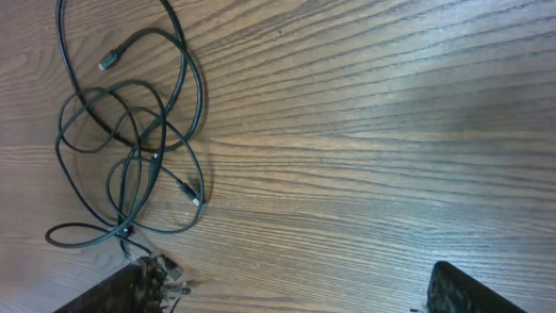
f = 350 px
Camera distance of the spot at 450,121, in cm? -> 22.3 centimetres
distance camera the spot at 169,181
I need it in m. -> 0.387 metres
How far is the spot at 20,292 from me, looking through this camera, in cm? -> 71.2 centimetres
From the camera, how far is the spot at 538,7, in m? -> 0.182 metres
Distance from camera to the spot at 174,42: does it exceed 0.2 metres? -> yep
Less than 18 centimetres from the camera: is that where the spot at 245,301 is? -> nope
